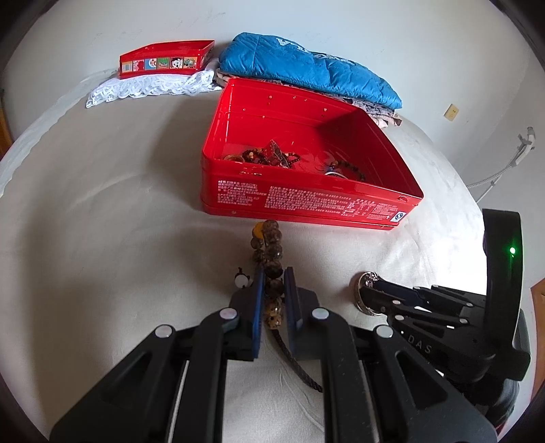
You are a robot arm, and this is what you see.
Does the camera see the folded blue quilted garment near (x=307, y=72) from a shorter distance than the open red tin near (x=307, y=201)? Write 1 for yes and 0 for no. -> 0
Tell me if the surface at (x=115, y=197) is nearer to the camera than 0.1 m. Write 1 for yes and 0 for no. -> 0
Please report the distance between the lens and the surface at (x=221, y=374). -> About 0.051 m.
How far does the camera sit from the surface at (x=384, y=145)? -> About 0.274 m.
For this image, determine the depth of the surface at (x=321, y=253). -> About 0.204 m.
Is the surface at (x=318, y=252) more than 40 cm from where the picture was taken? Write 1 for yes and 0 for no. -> 0
